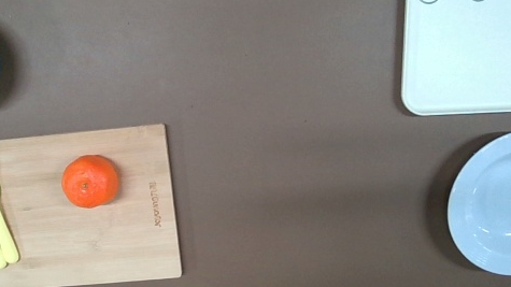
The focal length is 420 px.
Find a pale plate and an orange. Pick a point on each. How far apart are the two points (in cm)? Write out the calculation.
Pale plate: at (506, 202), depth: about 62.1 cm
Orange: at (91, 180), depth: about 56.2 cm
Gap in the image plane: about 60.6 cm
Depth gap = 62.1 - 56.2 = 5.9 cm
Straight-line distance = sqrt(gap in the image plane^2 + depth gap^2) = sqrt(60.6^2 + 5.9^2) = 60.9 cm
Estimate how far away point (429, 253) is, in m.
0.648
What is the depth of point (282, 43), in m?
0.589
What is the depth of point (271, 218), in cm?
64.0
